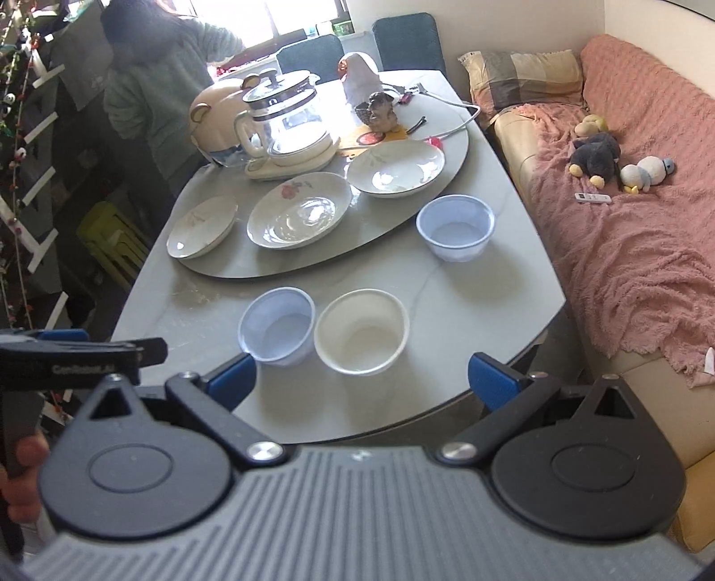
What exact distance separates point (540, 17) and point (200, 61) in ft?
5.801

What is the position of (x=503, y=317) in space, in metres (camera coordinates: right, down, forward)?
(0.188, 0.054, 0.412)

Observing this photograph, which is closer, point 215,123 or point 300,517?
point 300,517

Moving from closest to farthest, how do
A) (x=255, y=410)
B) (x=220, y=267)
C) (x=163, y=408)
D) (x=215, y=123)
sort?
1. (x=163, y=408)
2. (x=255, y=410)
3. (x=220, y=267)
4. (x=215, y=123)

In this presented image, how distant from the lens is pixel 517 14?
4.136ft

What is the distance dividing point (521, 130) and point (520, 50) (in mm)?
645

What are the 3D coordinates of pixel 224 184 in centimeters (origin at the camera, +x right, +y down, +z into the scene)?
(-36.6, -24.4, 80.3)

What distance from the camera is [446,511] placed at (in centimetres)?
4.1

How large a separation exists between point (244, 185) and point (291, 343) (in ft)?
1.562

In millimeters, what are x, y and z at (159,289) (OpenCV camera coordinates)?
(-448, 29, 633)

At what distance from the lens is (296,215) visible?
2.007ft

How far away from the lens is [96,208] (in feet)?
4.902

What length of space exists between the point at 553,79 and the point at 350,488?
2.015 metres

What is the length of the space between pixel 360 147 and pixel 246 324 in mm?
480

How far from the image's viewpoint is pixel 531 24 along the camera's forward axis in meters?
1.285

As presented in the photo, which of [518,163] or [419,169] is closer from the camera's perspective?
[419,169]

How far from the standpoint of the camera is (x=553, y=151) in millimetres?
1149

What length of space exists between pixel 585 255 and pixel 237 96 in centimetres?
107.8

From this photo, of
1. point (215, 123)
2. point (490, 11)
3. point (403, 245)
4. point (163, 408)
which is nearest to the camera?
point (163, 408)

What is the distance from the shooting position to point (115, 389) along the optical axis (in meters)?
0.069

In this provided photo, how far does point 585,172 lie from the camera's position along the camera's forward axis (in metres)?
1.014

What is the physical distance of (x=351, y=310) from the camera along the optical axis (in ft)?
1.433

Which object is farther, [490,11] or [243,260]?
[490,11]
